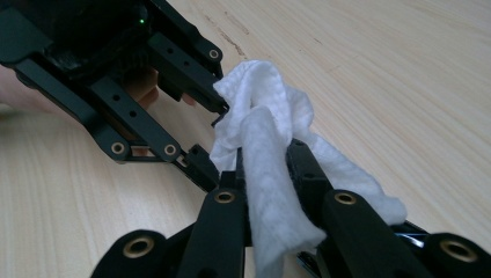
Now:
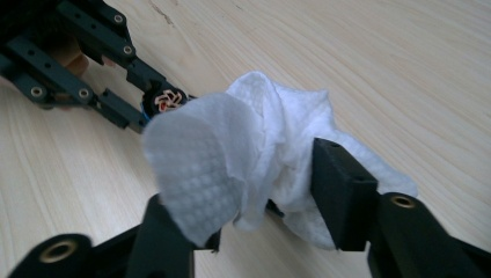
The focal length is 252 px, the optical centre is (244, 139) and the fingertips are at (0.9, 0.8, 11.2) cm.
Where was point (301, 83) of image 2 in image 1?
[402, 139]
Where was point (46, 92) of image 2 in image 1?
[128, 147]
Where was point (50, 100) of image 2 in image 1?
[129, 156]
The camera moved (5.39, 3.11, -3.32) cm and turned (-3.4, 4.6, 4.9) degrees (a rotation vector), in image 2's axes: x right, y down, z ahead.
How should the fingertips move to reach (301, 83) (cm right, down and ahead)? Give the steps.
In image 1: (402, 139)
Lens distortion: small
With the camera's turn undone = (402, 139) rotated by (3.4, -4.6, -4.9) degrees = (374, 112)
Shift in x = 374 − 301 = 73 px
Pixels from centre = 374 − 244 = 130 px
Depth = (focal length × move right − pixels from centre × move ahead) / shift = (252 × 5.39 − 130 × (-3.32)) / 73 = (1358.28 − (-431.6)) / 73 = 1789.88 / 73 = 24.5 cm
Right of the camera = (x − centre x) × depth / focal length = (301 − 244) × 24.5 / 252 = 5.5 cm
Down from the camera = (y − centre y) × depth / focal length = (83 − 139) × 24.5 / 252 = -5.4 cm
Offset = (right, down, depth) − fingertips = (5.5, -5.4, 24.5) − (0.9, 0.8, 11.2) = (4.6, -6.2, 13.3) cm
Between the fingers? no
